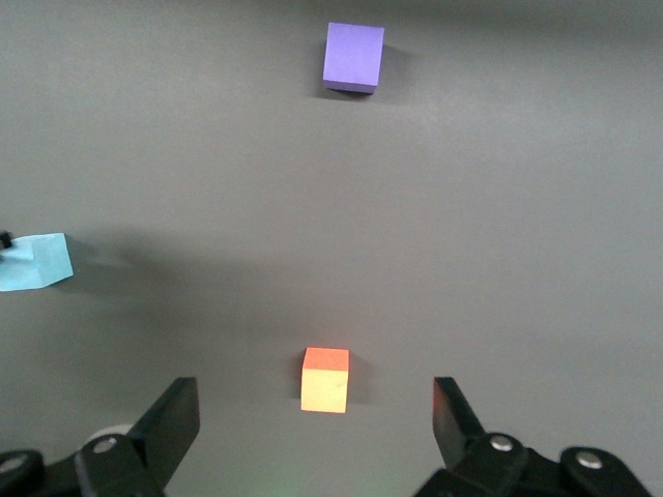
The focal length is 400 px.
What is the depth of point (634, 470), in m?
0.607
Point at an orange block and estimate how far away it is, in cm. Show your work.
Pixel: (325, 370)
Endpoints: (323, 411), (326, 349)
Apparent size = √((326 - 323)² + (411 - 349)²) = 62 px
True size ≈ 8.2 cm
Distance = focal length × true size / apparent size = 400 × 8.2 / 62 = 52.9 cm
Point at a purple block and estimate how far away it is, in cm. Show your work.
Pixel: (353, 56)
Endpoints: (325, 55), (380, 60)
Apparent size = √((380 - 325)² + (60 - 55)²) = 55 px
True size ≈ 6.3 cm
Distance = focal length × true size / apparent size = 400 × 6.3 / 55 = 45.8 cm
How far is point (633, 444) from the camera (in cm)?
59.8
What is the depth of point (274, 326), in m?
0.574
